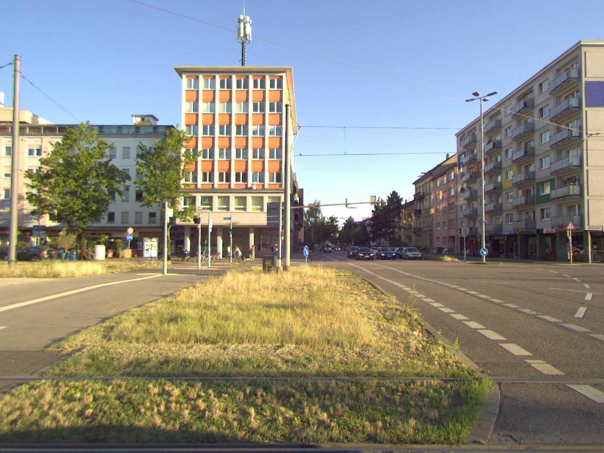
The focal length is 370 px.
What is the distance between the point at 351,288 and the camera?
10.4m

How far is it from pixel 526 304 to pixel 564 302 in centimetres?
99

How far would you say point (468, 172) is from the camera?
59403mm

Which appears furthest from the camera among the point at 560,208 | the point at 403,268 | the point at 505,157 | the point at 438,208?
the point at 438,208

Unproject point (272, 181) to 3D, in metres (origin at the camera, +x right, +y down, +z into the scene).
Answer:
(-3.63, -5.30, 45.66)

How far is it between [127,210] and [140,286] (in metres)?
46.1

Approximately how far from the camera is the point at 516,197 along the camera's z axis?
45.7 m

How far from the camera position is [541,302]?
8470 millimetres

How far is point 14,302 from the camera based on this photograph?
829 cm

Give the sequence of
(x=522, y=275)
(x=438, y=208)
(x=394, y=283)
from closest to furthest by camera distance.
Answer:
(x=394, y=283) < (x=522, y=275) < (x=438, y=208)

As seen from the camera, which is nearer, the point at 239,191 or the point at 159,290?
the point at 159,290

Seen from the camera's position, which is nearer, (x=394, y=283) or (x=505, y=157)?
(x=394, y=283)

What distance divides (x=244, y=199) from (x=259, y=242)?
8215 mm

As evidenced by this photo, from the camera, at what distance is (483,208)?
5470 cm

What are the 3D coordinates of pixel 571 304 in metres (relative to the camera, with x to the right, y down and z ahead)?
(6.13, 1.69, 8.42)

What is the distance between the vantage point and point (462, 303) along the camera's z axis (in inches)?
326

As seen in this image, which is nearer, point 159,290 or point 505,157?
point 159,290

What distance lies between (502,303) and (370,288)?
10.5 feet

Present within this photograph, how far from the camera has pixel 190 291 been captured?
9.39 metres

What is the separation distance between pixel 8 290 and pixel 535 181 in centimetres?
4901

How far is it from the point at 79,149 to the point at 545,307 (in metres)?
46.9

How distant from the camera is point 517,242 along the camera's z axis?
47375 millimetres

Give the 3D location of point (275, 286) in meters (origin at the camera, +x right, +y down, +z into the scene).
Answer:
(-0.78, 1.65, 10.61)
